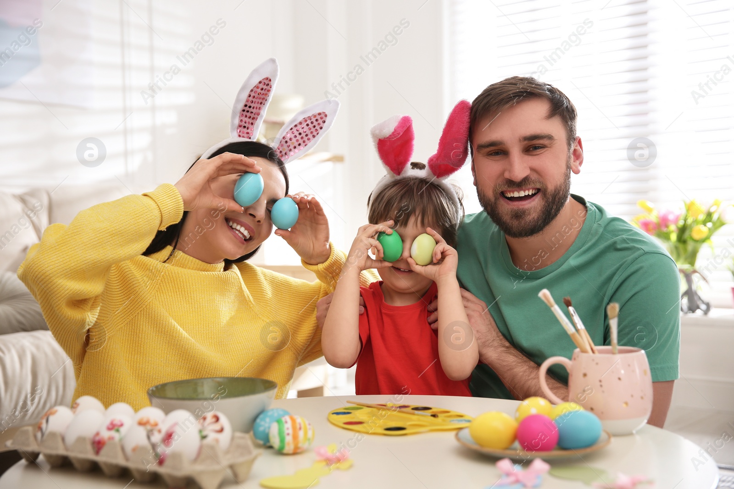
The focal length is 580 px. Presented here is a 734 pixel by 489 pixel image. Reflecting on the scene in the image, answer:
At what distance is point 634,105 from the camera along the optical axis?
2941 millimetres

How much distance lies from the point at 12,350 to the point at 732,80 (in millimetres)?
3071

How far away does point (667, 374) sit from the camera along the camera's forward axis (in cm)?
106

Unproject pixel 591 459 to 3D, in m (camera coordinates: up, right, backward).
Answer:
(-0.24, 0.25, -0.64)

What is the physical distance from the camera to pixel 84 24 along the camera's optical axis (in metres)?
2.61

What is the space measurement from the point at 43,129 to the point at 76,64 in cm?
35

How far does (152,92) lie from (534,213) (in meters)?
2.31

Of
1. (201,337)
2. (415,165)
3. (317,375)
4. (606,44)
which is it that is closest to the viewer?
(201,337)

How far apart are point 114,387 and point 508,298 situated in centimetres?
80

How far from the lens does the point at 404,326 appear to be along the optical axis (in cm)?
122

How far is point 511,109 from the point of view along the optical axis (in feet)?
4.11

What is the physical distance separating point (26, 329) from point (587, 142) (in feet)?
8.66

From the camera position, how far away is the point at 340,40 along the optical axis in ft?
12.1

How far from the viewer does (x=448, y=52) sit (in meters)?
3.42

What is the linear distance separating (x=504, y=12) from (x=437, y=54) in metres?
0.43

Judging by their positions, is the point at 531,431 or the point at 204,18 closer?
the point at 531,431

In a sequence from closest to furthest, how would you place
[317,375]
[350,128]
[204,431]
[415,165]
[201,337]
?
1. [204,431]
2. [201,337]
3. [415,165]
4. [317,375]
5. [350,128]

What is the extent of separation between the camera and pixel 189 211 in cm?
126

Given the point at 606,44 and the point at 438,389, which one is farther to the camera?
the point at 606,44

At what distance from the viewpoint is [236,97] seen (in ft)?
4.12

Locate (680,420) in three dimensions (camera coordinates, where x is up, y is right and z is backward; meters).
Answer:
(-0.75, 1.33, -2.47)

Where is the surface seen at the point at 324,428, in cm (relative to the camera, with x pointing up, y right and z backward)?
(-24, -6, -77)
